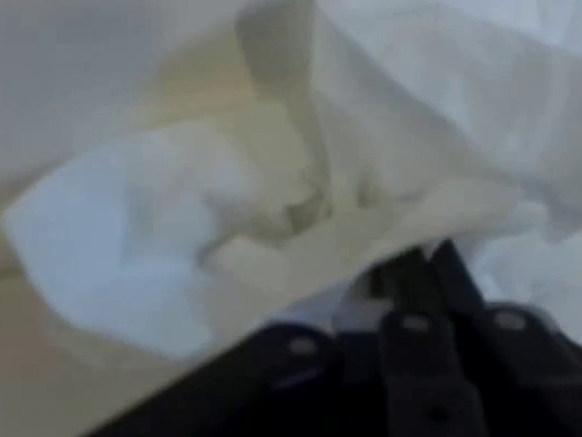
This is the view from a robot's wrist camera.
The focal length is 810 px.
The direct distance between the surface at 348,172 and the surface at 23,104 works out to 6.1 centimetres.
As far as I can tell, the surface at 288,122 is 15.4 centimetres from the camera.
The distance from the camera to the surface at 333,114 is 15.1 centimetres.
From where the picture was taken, the surface at 120,84 is about 14.4 centimetres away.
The 3D distance between the surface at 333,114 and the surface at 120,84 comes to 3.9 centimetres.
The image puts the surface at 348,172 at a depth of 15.6 centimetres.
A straight line from the surface at 261,14 to the surface at 288,122 would be 2.2 centimetres long.
